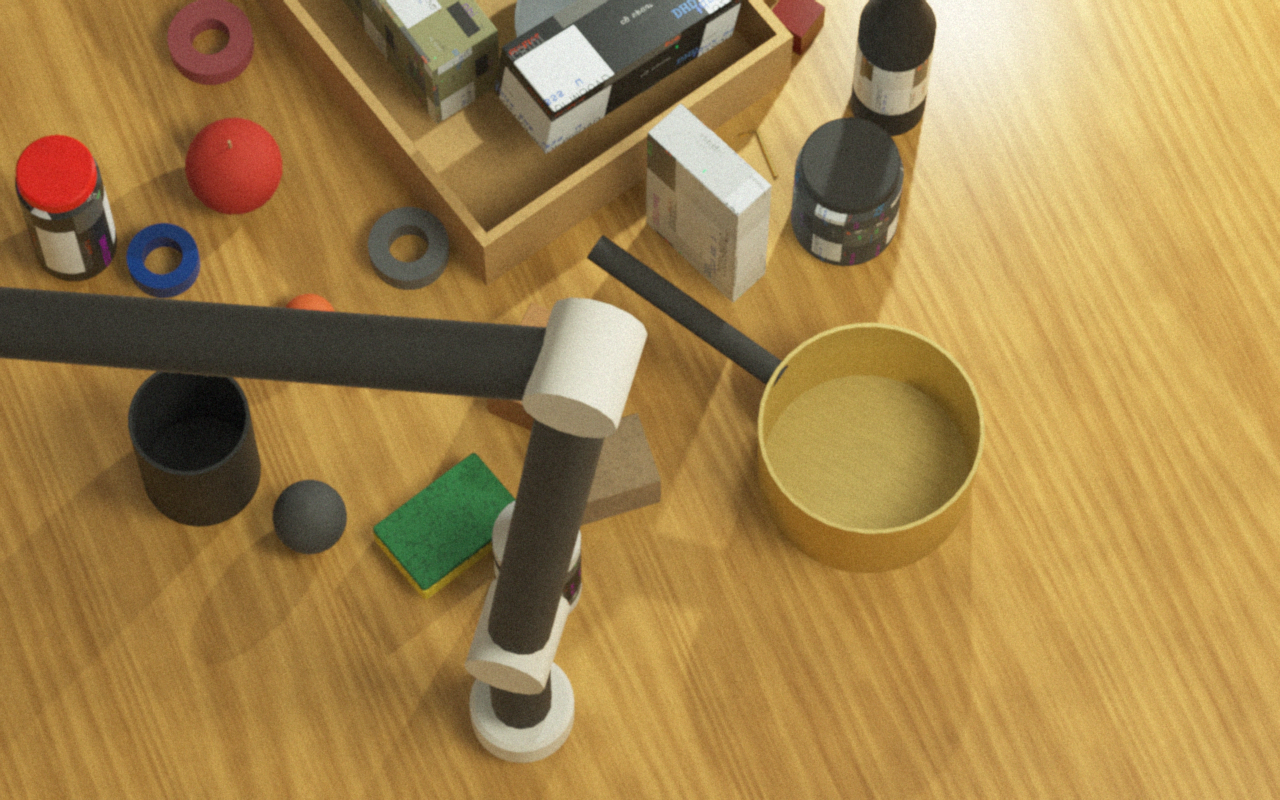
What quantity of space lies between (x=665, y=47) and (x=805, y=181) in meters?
0.154

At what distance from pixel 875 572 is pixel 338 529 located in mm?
410

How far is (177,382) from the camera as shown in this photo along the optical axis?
335.4 centimetres

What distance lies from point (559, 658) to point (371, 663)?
0.142 m

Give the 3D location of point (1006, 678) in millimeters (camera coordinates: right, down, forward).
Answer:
(277, 210, 3354)

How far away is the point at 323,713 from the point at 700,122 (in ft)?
1.732

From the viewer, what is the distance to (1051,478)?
3415 millimetres

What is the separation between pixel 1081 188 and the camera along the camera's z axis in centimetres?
350.6

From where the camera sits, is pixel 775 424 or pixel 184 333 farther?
pixel 775 424

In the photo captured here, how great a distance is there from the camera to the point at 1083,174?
11.519ft

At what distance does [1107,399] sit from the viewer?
3.439 m

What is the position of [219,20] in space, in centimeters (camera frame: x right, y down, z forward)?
(-33.5, -30.2, 353.8)

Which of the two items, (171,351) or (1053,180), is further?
(1053,180)

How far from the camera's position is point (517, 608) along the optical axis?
9.984ft

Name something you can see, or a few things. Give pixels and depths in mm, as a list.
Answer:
- pot [846, 430]: 3425 mm

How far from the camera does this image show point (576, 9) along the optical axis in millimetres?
3415

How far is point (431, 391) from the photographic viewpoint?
2.699 metres
